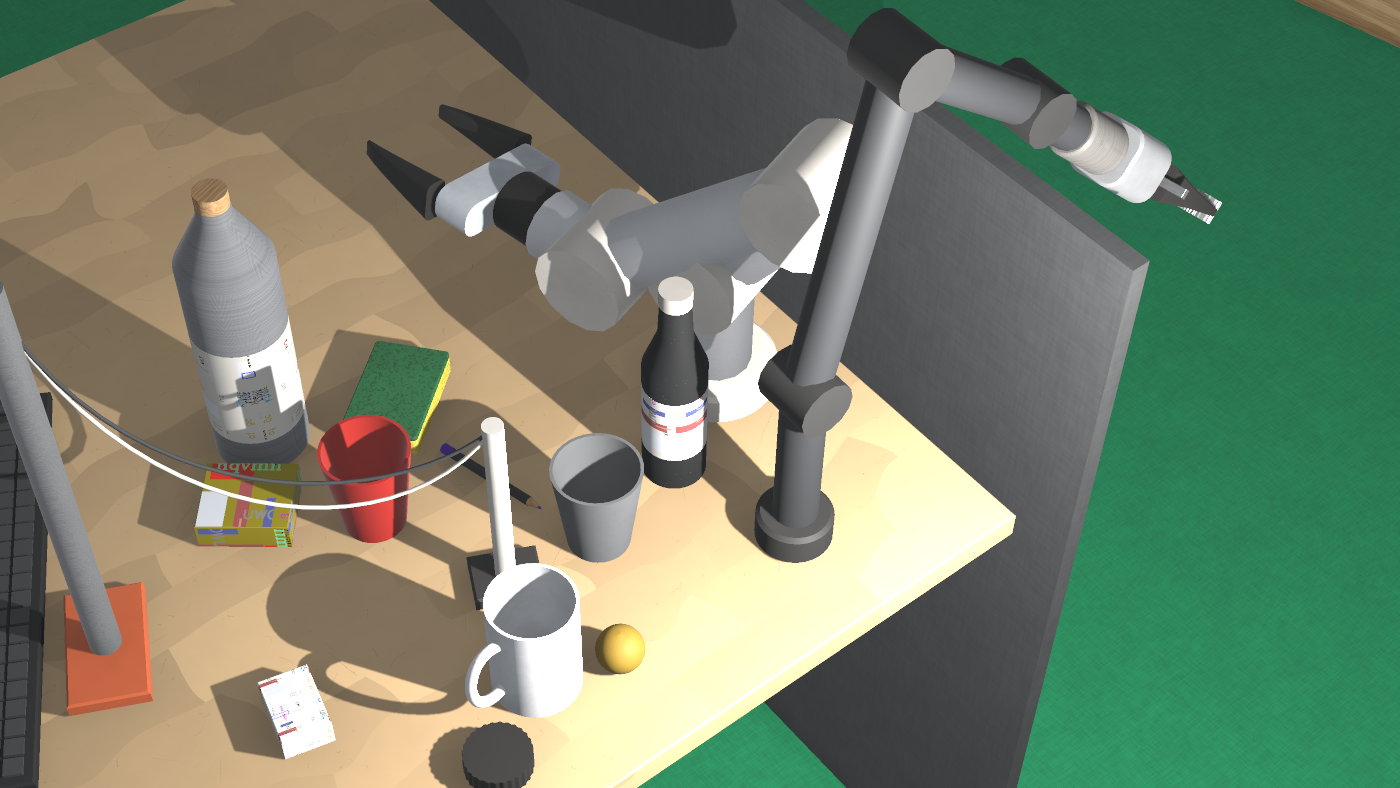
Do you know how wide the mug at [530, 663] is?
About 0.08 m.
